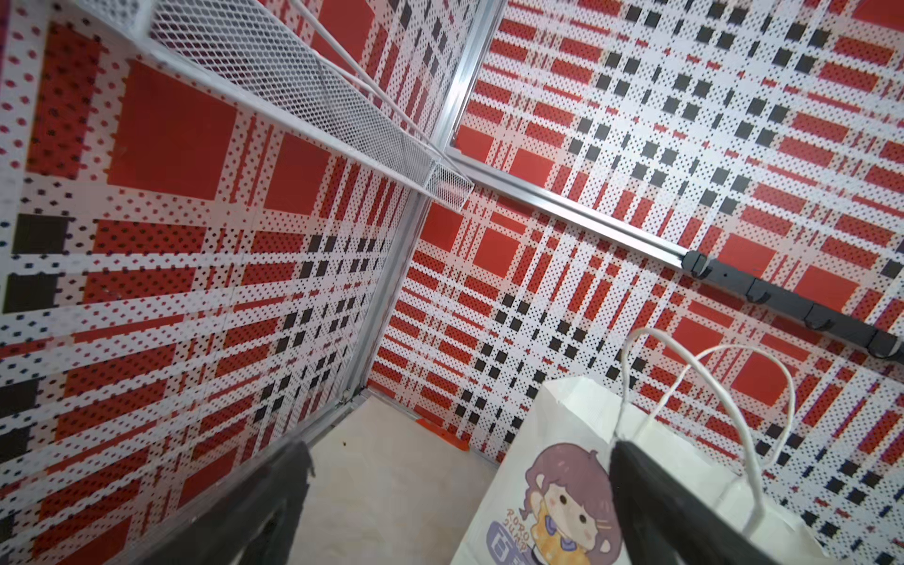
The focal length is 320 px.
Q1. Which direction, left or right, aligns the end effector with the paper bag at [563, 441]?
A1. Right.

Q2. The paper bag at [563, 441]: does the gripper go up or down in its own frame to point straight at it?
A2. Down.

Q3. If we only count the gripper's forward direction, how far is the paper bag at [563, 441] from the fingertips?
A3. ~10.4 cm.

